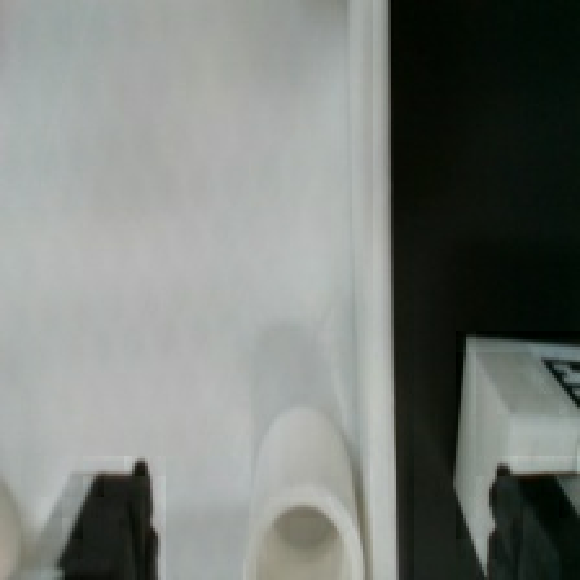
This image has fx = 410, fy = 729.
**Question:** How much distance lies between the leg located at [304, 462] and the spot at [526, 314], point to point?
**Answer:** Approx. 7.4 centimetres

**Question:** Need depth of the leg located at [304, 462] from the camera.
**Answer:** Approx. 11.5 centimetres

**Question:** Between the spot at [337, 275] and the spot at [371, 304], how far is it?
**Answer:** Approx. 1.2 centimetres

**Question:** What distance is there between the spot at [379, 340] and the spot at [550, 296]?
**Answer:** Approx. 5.3 centimetres

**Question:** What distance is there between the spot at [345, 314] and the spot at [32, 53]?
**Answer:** Approx. 10.1 centimetres

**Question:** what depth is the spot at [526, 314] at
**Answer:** Approx. 12.8 centimetres

